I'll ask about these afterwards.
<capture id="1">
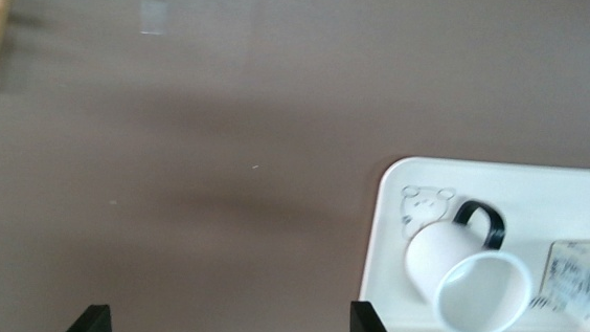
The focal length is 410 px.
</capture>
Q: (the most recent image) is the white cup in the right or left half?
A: right
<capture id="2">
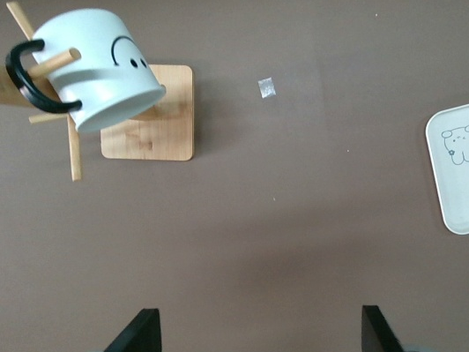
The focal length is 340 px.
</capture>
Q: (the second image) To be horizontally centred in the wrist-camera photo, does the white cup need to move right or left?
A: right
